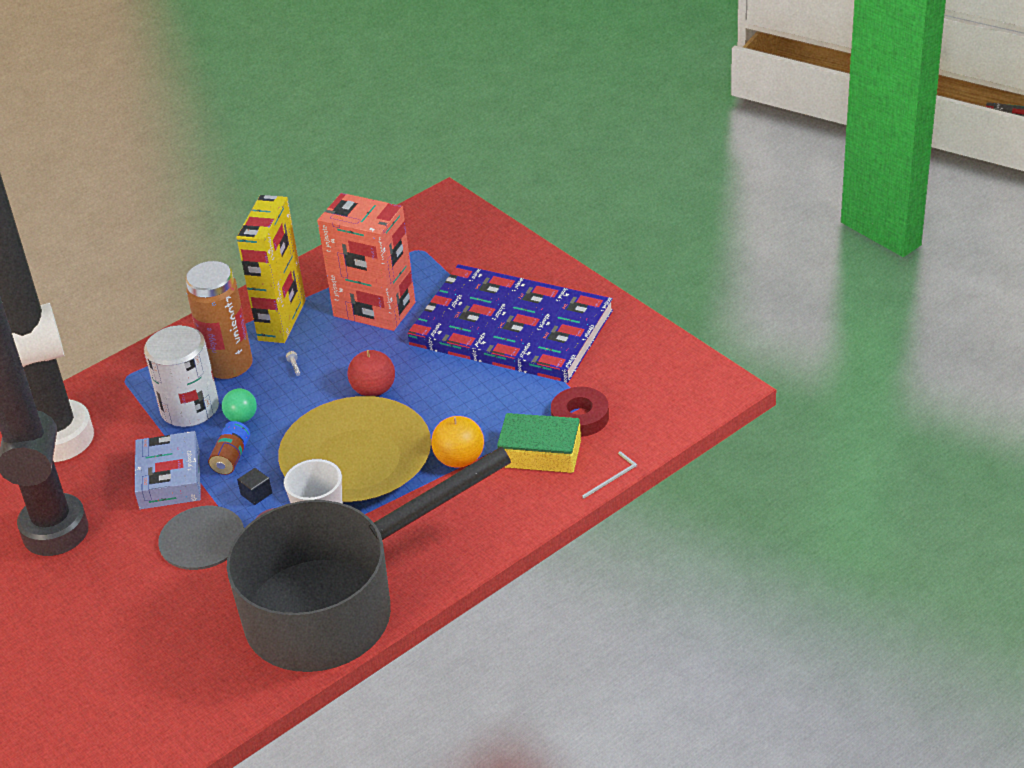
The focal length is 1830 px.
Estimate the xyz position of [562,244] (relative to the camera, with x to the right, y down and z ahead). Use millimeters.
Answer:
(100, -276, 3625)

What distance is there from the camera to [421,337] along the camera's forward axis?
92.92 inches

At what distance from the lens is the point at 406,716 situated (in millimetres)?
2763

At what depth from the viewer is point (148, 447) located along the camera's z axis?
2.218 m

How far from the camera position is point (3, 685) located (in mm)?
1990

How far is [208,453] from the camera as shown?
2.248 meters

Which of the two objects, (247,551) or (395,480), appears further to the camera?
(395,480)

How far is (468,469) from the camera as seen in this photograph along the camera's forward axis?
6.649 ft

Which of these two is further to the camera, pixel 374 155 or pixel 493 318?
pixel 374 155

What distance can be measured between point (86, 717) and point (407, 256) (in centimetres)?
75.1

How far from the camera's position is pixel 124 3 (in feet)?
14.700

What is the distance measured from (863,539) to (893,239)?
2.535 feet

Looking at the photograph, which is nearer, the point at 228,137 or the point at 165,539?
the point at 165,539

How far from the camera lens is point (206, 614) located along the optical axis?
204.8cm

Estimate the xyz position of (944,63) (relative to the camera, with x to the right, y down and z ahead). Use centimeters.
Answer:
(87.6, -64.9, 370.5)

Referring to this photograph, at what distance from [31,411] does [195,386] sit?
0.882ft

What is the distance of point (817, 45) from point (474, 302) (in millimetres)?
1896
